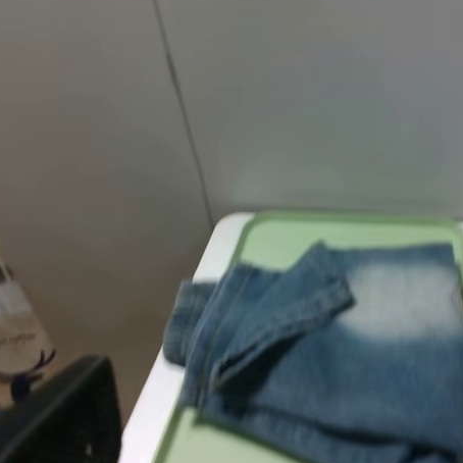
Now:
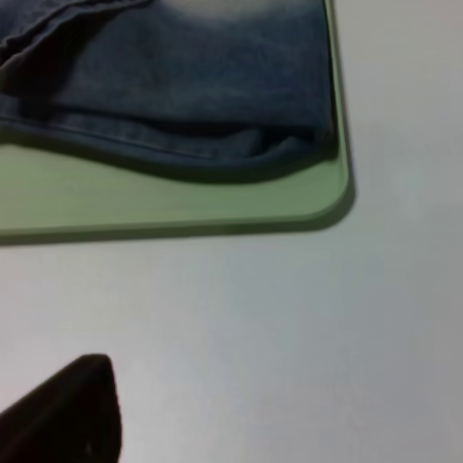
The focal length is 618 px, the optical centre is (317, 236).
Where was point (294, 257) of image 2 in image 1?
out of view
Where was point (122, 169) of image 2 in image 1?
[292, 462]
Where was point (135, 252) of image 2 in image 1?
out of view
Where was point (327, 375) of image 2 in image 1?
out of view
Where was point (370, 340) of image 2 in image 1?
out of view
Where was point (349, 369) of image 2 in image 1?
out of view
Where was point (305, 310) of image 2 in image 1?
out of view
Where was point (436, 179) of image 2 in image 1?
out of view
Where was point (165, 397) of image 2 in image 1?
out of view
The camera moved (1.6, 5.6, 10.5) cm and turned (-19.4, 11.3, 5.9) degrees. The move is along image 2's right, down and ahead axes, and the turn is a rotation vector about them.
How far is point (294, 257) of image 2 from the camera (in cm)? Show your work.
Match in image 1: out of view, so can't triangulate
Depth by eye ≈ 37.5 cm
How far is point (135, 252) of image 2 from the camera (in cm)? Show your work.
Match in image 1: out of view, so can't triangulate
Depth by eye ≈ 37.5 cm
